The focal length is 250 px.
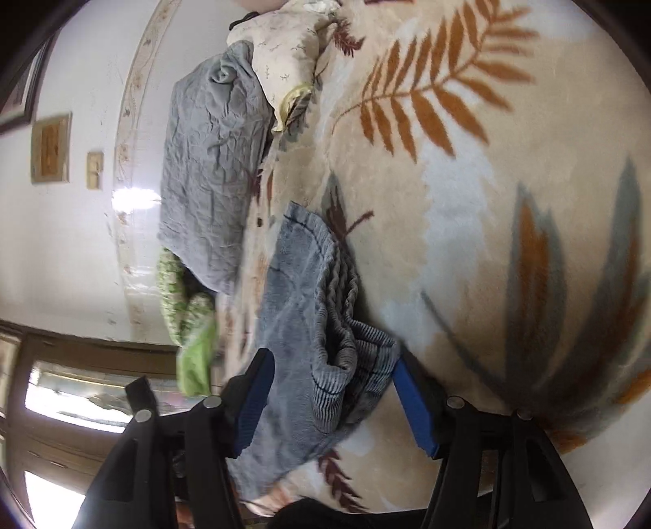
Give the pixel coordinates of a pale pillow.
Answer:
(281, 56)

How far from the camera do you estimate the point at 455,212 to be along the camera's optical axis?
99 millimetres

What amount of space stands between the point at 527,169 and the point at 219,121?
49.8cm

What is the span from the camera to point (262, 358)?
108 mm

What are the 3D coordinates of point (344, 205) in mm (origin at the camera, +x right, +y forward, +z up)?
(11, 185, 63)

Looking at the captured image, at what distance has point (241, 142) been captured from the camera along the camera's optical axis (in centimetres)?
41.3

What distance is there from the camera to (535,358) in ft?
0.21

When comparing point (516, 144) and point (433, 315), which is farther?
point (433, 315)

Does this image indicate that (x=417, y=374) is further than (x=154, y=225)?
No

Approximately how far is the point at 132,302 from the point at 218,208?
1103mm

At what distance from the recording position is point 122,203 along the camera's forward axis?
2.487 feet

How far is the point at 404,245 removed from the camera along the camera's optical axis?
0.13 meters

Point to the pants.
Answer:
(313, 325)

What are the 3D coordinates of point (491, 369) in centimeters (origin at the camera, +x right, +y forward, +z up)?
(6.4, 8.1, -3.3)

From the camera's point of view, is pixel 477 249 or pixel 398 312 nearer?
pixel 477 249

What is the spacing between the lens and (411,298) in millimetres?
121

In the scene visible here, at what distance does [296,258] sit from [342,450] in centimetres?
16.0

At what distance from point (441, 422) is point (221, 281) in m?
0.67

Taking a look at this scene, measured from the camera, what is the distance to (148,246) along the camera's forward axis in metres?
0.95
